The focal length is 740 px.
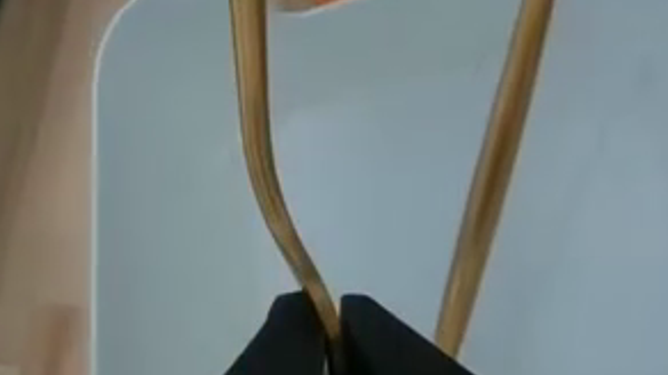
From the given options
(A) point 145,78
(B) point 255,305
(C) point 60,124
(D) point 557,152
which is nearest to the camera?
(A) point 145,78

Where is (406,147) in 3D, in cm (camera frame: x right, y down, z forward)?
(2.3, -1.3, 24.4)

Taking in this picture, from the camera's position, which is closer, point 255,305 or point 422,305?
point 422,305

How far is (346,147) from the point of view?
252 millimetres

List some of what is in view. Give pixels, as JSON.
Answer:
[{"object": "gold utensil", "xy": [245, 42]}]

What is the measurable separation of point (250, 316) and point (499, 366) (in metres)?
0.082

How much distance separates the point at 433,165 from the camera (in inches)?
9.40

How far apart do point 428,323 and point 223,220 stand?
7.7 cm

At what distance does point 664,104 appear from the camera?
0.716ft

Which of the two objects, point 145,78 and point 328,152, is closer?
point 145,78

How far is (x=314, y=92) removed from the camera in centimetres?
26.0

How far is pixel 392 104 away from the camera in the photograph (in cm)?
25.1

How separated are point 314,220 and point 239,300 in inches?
1.46

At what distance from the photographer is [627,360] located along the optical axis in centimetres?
20.3

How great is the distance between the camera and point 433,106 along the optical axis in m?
0.245

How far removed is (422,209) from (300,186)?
44 mm

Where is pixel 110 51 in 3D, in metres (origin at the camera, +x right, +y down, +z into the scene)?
(-0.058, -0.035, 0.189)

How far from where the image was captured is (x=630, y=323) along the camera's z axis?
0.206 meters
